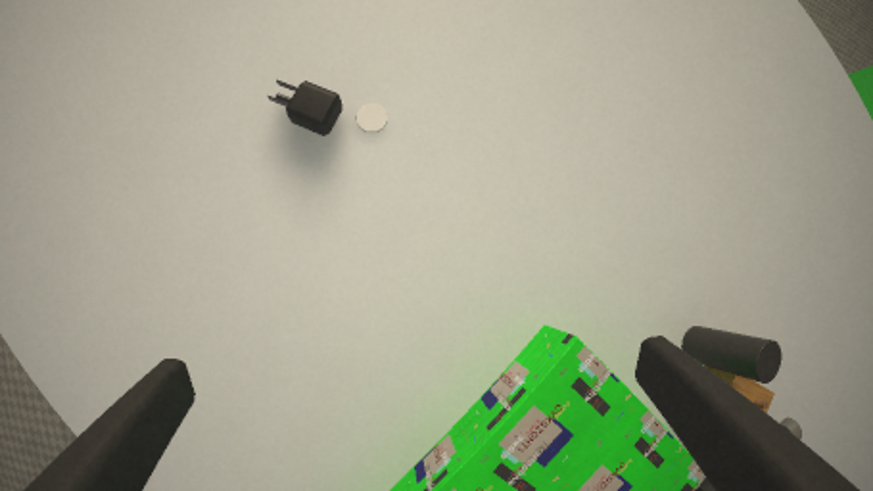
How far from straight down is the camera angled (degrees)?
Roughly 7°.
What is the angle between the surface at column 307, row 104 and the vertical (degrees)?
Roughly 89°.
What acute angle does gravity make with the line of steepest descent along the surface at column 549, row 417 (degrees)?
Roughly 90°.
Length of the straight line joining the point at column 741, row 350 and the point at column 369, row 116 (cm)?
Roughly 31 cm.
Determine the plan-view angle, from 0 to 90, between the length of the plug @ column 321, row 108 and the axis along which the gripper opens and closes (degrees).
Roughly 28°.
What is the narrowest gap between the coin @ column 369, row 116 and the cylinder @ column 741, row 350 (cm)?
Roughly 29 cm.
